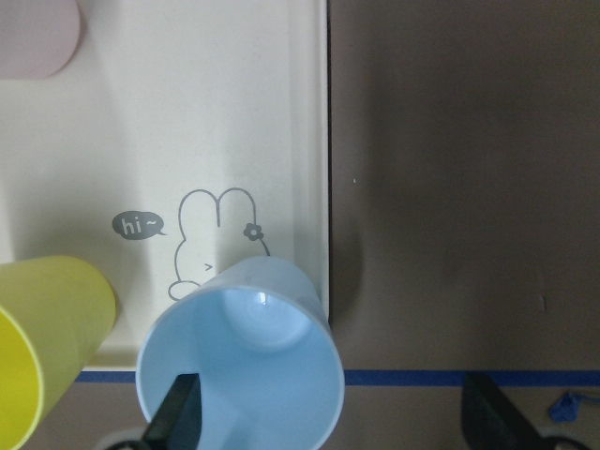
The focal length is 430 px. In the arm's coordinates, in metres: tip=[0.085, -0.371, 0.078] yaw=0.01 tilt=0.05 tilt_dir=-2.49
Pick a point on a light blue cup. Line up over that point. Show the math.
Light blue cup: at (253, 332)
Going straight down, the gripper lands at: (336, 382)
Gap right in the image ≈ -0.044 m
Gap up in the image ≈ -0.014 m, after correcting for the viewing angle (in raw pixels, the point is above the landing spot)
Image right, in the arm's axes = (cos(yaw), sin(yaw)) = (cos(0.01), sin(0.01)) = (1.000, 0.010)
Image up, in the arm's axes = (-sin(yaw), cos(yaw)) = (-0.010, 1.000)
Move = gap right · image right + gap up · image up = -0.044 · (1.000, 0.010) + (-0.014) · (-0.010, 1.000) = (-0.044, -0.014) m
Goal = tip + move = (0.085, -0.371) + (-0.044, -0.014) = (0.041, -0.385) m
Length of the move = √((-0.044)² + (-0.014)²) = 0.046 m
Lined up before moving (within 0.02 m)? 0.046 ≥ 0.02, so no
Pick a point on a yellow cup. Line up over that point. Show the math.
Yellow cup: at (57, 300)
Going straight down, the gripper lands at: (336, 382)
Gap right in the image ≈ -0.121 m
Gap up in the image ≈ 0.023 m
Image right, in the arm's axes = (cos(yaw), sin(yaw)) = (cos(0.01), sin(0.01)) = (1.000, 0.010)
Image up, in the arm's axes = (-sin(yaw), cos(yaw)) = (-0.010, 1.000)
Move = gap right · image right + gap up · image up = -0.121 · (1.000, 0.010) + 0.023 · (-0.010, 1.000) = (-0.121, 0.022) m
Goal = tip + move = (0.085, -0.371) + (-0.121, 0.022) = (-0.036, -0.349) m
Length of the move = √((-0.121)² + 0.022²) = 0.123 m
Lined up before moving (within 0.02 m)? 0.123 ≥ 0.02, so no
